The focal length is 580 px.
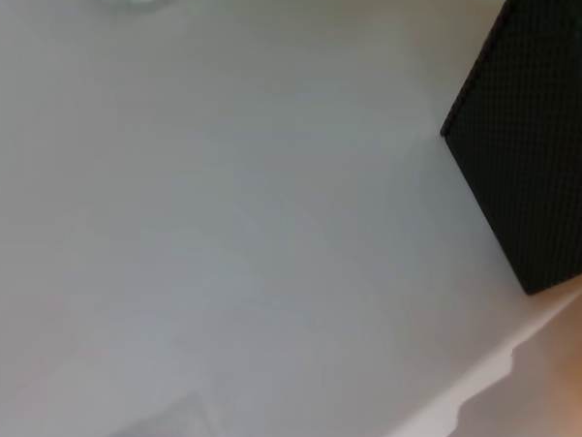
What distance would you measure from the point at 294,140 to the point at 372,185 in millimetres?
35

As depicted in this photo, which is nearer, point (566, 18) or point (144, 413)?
point (566, 18)

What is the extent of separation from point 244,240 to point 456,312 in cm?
8.1

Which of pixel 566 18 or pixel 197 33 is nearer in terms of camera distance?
pixel 566 18

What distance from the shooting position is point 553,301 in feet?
0.69

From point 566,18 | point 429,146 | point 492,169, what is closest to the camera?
point 566,18

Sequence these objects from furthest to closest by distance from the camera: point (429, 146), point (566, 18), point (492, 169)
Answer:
point (429, 146) → point (492, 169) → point (566, 18)

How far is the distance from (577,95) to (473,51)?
0.11 meters

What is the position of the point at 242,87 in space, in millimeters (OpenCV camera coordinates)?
(-19, -52, 233)

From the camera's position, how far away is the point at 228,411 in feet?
0.66

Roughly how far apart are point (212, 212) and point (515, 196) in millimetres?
107

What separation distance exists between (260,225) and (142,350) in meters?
0.06

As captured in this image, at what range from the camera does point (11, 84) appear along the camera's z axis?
9.26 inches

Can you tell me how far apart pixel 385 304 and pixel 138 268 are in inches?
3.56

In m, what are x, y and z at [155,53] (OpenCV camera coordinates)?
(-0.054, -0.066, 0.238)

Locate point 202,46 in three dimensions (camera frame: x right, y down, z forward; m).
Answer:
(-0.035, -0.069, 0.238)

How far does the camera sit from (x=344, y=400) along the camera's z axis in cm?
20.2

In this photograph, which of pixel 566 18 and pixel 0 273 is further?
pixel 0 273

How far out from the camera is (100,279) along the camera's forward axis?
21.5cm

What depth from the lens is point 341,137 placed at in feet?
0.75

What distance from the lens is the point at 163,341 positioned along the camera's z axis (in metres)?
0.21

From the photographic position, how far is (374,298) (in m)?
0.21

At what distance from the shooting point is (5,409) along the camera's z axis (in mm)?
204
